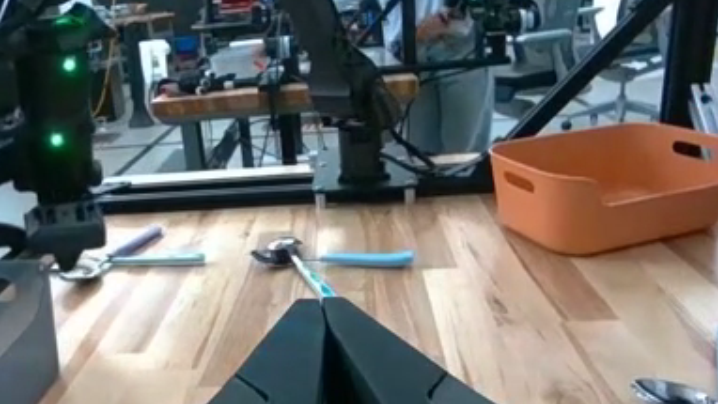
distance camera the spot at pixel (425, 393)
Reply in plain English.
Around 0.071 m.
How far from the camera would you say the spot at pixel (468, 183) is? Reply in plain English.
Close to 0.757 m.
Which one's further back, the spot at pixel (85, 160) or the spot at pixel (171, 254)? Reply in plain English.
The spot at pixel (171, 254).
Please tell me the depth of the spot at pixel (303, 342) as seen from the camera. Reply in plain English.
0.083 m from the camera.
